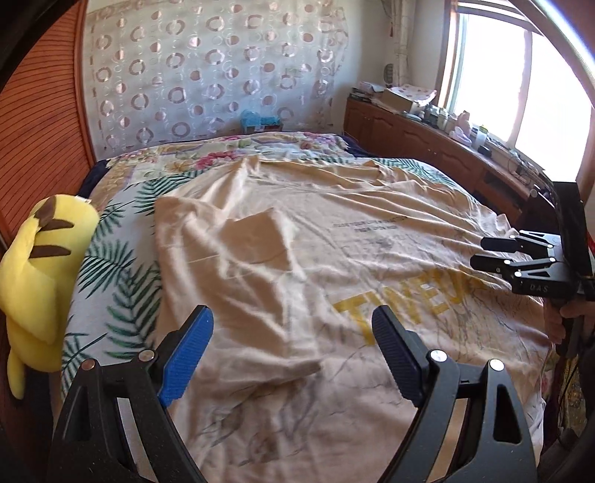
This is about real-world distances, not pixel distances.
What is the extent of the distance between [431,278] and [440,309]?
0.127 ft

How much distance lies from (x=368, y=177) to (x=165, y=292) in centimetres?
33.1

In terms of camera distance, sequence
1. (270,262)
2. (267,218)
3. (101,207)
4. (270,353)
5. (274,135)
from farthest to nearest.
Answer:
(274,135)
(101,207)
(267,218)
(270,262)
(270,353)

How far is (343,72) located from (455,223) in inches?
83.65

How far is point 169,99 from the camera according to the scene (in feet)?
4.47

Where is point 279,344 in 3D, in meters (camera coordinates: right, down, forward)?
(-0.008, 0.065, 0.148)

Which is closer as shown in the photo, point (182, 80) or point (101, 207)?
point (101, 207)

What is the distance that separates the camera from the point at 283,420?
0.369 feet

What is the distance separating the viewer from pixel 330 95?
177.8cm

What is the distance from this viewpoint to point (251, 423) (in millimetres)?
109

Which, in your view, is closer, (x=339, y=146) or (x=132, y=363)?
(x=132, y=363)

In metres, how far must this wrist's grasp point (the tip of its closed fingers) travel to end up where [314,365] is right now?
0.04

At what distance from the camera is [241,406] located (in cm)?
11.7

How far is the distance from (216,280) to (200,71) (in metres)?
1.94

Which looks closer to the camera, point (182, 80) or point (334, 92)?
point (182, 80)

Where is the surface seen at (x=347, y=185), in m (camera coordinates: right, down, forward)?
(0.081, -0.093, 0.319)

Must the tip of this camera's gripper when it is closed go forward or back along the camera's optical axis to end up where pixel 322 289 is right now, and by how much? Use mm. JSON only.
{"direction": "forward", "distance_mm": 59}

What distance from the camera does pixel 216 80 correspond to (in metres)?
1.41

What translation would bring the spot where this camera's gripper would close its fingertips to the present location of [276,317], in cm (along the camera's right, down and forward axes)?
(-1.0, 1.3, 2.8)

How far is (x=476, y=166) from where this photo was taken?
967mm

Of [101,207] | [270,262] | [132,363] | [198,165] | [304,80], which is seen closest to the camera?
[132,363]

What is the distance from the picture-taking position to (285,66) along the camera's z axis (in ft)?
4.89

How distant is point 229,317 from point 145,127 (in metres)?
2.03

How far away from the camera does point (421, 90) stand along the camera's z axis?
1390 millimetres

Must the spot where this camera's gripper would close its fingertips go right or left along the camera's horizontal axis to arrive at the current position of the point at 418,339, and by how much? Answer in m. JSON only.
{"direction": "right", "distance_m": 0.053}

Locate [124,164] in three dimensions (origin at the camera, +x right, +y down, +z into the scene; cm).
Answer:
(-81.0, -41.9, 84.8)

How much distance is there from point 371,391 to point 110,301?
228 millimetres
